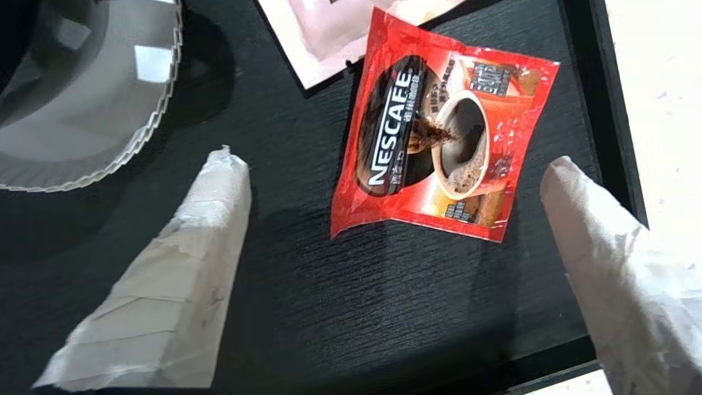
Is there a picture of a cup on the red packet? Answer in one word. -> Yes
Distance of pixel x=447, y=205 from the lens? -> 15 cm
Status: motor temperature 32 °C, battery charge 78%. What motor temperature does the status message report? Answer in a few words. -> 32 °C
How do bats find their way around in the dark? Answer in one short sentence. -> Many bats make high-pitched calls and listen for the echoes.
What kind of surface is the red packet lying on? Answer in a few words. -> A dark, textured surface
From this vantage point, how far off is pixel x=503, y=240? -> 15 cm
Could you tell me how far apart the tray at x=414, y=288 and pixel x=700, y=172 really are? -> 11 cm
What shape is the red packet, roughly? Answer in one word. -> Rectangular
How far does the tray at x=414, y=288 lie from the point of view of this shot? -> 15 cm
